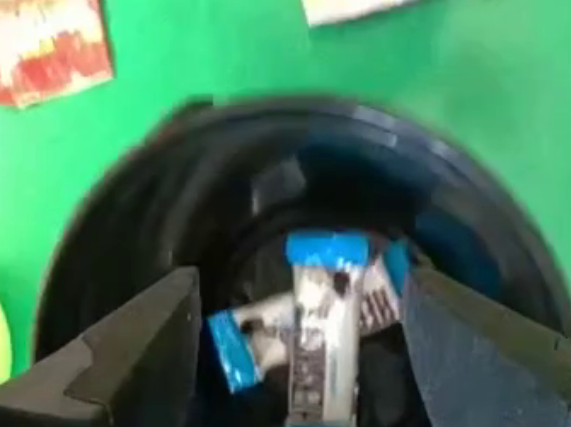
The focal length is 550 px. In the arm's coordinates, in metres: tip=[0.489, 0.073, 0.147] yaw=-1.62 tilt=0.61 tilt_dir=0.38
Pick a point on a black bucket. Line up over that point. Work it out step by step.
Black bucket: at (256, 169)
Spot straight below the gripper: (371, 305)
Offset right in the picture ≈ -0.031 m
Offset up in the picture ≈ 0.046 m
Picture right, in the arm's axes = (cos(yaw), sin(yaw)) = (cos(-1.62), sin(-1.62)) = (-0.049, -0.999)
Picture up, in the arm's axes = (-sin(yaw), cos(yaw)) = (0.999, -0.049)
Move = offset right * picture right + offset up * picture up = -0.031 * (-0.049, -0.999) + 0.046 * (0.999, -0.049) = (0.047, 0.029) m
Goal = tip + move = (0.489, 0.073) + (0.047, 0.029) = (0.536, 0.102) m
Length of the move = sqrt(0.047^2 + 0.029^2) = 0.055 m
Lined up already (within 0.02 m)? 0.055 >= 0.02, so no
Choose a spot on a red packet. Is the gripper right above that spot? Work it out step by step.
Red packet: at (36, 29)
Spot straight below the gripper: (371, 305)
Offset right in the picture ≈ -0.177 m
Offset up in the picture ≈ 0.151 m
Picture right, in the arm's axes = (cos(yaw), sin(yaw)) = (cos(-1.62), sin(-1.62)) = (-0.049, -0.999)
Picture up, in the arm's axes = (-sin(yaw), cos(yaw)) = (0.999, -0.049)
Move = offset right * picture right + offset up * picture up = -0.177 * (-0.049, -0.999) + 0.151 * (0.999, -0.049) = (0.160, 0.169) m
Goal = tip + move = (0.489, 0.073) + (0.160, 0.169) = (0.649, 0.242) m
Length of the move = sqrt(0.160^2 + 0.169^2) = 0.233 m
Lined up (within 0.02 m)? 0.233 >= 0.02, so no
